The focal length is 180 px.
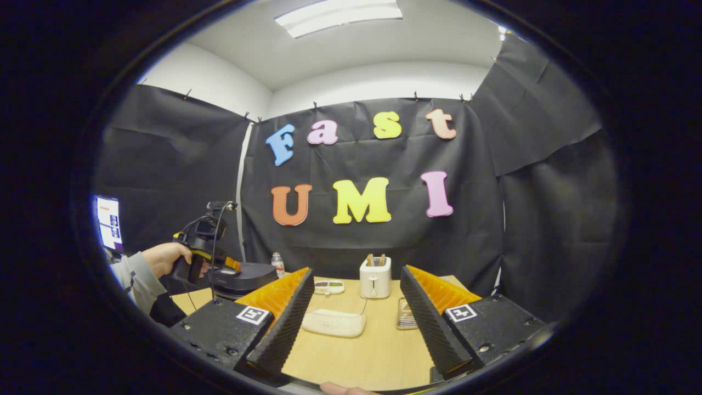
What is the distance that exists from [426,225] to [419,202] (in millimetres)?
161

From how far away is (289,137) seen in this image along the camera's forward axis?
1230 millimetres

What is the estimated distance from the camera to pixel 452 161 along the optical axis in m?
1.000

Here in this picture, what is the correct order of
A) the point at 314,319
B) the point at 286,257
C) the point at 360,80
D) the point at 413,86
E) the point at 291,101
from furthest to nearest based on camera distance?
the point at 291,101
the point at 360,80
the point at 413,86
the point at 286,257
the point at 314,319

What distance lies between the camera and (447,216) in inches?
37.68

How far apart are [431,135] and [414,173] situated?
37.0 cm

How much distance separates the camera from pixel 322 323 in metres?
0.385

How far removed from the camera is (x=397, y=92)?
1.312 metres

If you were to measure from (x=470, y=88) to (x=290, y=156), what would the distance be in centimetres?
197.9

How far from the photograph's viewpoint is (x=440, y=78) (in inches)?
50.15

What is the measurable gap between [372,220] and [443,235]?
0.456 m

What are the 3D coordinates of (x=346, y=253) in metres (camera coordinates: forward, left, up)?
(1.063, 0.042, -0.373)

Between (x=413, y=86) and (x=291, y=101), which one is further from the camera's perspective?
(x=291, y=101)

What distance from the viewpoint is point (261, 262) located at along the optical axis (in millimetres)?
1080

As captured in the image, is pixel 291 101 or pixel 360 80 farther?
pixel 291 101

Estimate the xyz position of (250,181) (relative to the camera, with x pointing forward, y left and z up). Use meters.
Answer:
(1.179, 0.779, 0.164)

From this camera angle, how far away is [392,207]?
3.488 feet

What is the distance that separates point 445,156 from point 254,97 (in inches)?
95.33

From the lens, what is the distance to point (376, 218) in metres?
1.077

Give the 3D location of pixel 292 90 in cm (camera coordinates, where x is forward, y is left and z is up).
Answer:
(179.2, 79.3, 164.0)

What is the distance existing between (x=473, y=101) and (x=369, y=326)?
5.910 ft

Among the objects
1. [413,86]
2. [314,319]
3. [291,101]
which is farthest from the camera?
[291,101]

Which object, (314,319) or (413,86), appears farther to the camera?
(413,86)
